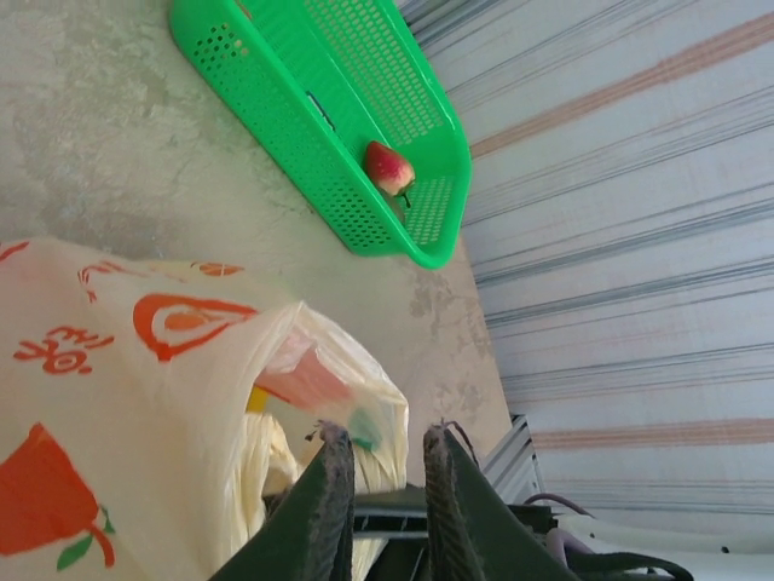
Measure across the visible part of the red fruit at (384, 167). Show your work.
Actual span ≈ 6.7 cm
Edges: (365, 155), (411, 185)
Apparent span = sqrt((411 - 365)^2 + (185 - 155)^2) = 55 px
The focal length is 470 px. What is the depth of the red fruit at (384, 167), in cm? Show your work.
Distance from the camera = focal length * actual span / apparent span = 470 * 6.7 / 55 = 57.3 cm
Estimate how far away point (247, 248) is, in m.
0.421
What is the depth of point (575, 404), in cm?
78.9
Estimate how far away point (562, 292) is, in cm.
77.8
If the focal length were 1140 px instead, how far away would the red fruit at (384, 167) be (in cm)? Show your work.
Distance from the camera = focal length * actual span / apparent span = 1140 * 6.7 / 55 = 138.9 cm
